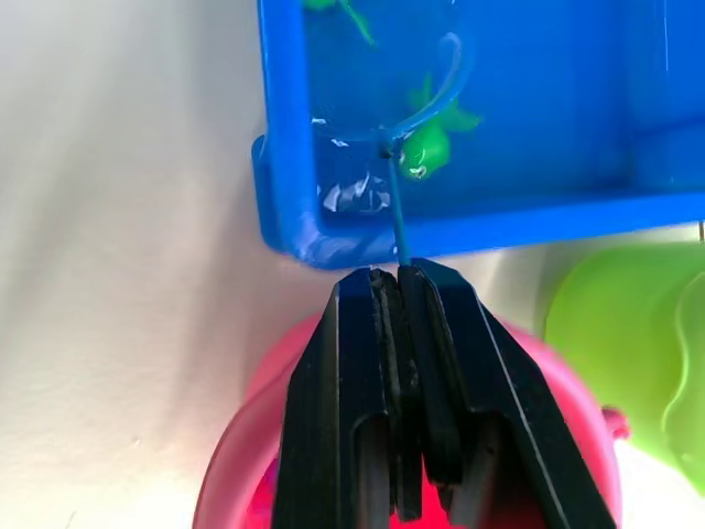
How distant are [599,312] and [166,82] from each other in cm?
20.4

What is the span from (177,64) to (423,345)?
15.8 centimetres

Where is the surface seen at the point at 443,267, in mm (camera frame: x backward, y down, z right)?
(-80, 1, 17)

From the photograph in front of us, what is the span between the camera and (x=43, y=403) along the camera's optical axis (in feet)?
0.52

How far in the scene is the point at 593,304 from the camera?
0.19 metres

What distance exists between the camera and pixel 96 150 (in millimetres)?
161

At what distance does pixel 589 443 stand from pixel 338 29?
0.569 feet

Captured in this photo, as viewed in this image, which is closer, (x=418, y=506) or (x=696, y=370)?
(x=418, y=506)

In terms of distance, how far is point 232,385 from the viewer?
181 millimetres

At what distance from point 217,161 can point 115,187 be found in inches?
1.56

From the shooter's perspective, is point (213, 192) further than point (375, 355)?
Yes

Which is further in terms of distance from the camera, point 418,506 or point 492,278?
point 492,278

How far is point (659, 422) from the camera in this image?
156mm

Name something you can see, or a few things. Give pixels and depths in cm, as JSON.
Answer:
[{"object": "green fish", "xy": [431, 142], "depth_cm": 16.6}]

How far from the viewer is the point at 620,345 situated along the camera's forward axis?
173mm

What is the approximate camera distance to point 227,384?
7.10 inches

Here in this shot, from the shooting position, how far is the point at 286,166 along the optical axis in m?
0.12

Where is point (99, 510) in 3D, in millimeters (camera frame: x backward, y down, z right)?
(-167, 98, -99)
